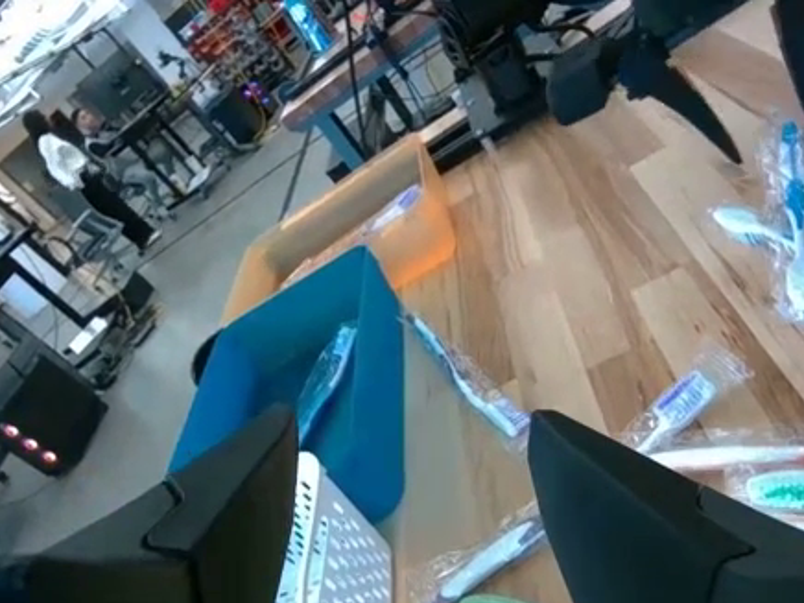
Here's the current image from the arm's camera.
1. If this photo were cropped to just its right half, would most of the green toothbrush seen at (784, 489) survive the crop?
yes
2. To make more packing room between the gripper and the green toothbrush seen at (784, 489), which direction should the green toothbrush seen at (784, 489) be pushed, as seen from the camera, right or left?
right
